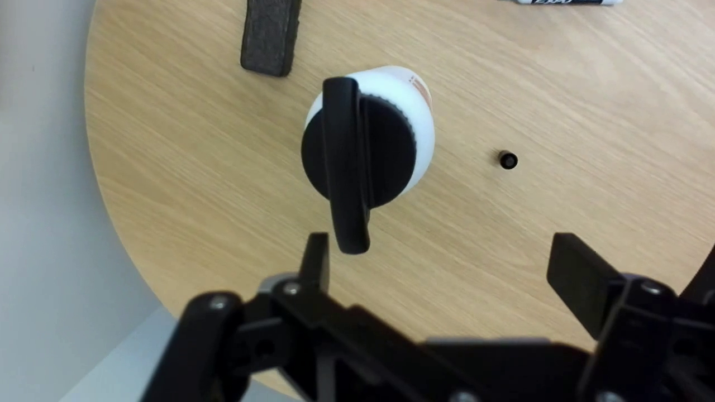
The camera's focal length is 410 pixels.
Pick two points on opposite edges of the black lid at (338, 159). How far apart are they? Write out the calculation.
Actual span ≈ 6.4 cm
Opposite edges: (303, 138), (397, 195)
Span in the image = sqrt((397 - 303)^2 + (195 - 138)^2) = 110 px
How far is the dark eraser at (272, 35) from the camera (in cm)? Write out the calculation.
Actual span ≈ 5.4 cm
Opposite edges: (244, 32), (295, 39)
Span in the image = sqrt((295 - 244)^2 + (39 - 32)^2) = 51 px
Depth = focal length * actual span / span in the image = 410 * 5.4 / 51 = 43.4 cm
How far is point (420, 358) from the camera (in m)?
0.08
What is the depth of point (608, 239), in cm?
47.4
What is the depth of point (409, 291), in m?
0.54
